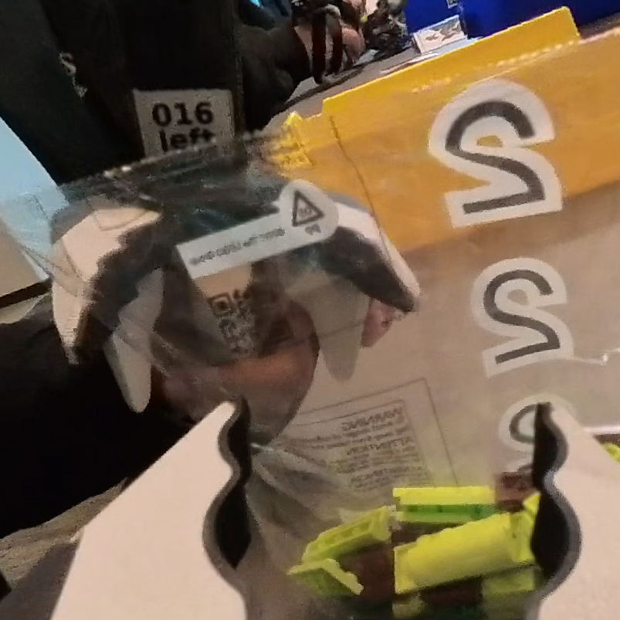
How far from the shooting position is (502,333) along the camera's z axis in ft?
0.477

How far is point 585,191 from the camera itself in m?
0.129

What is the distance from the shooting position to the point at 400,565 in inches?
6.67

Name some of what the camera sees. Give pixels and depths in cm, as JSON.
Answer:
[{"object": "yellow bin", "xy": [601, 70], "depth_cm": 11.8}]

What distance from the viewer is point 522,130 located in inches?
5.01

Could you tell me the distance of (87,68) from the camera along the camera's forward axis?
0.286 meters

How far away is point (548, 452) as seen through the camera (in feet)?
0.374

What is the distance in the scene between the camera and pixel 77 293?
0.557ft
